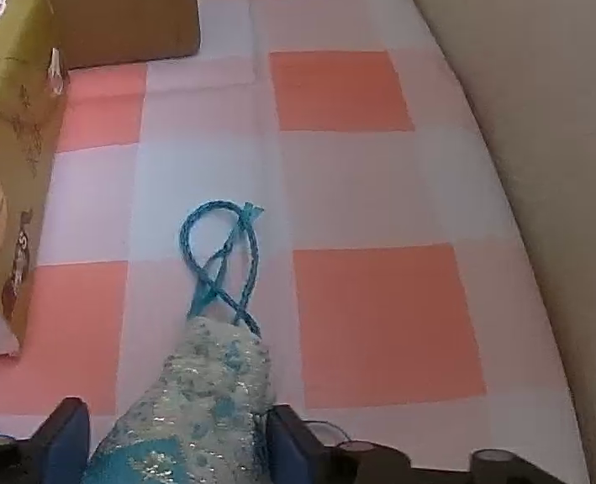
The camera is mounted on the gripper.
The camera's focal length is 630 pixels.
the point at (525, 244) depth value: 22.5 centimeters.
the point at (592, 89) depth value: 17.6 centimeters.
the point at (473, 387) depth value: 17.8 centimeters.
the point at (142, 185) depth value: 22.4 centimeters.
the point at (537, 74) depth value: 20.9 centimeters.
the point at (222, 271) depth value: 20.0 centimeters.
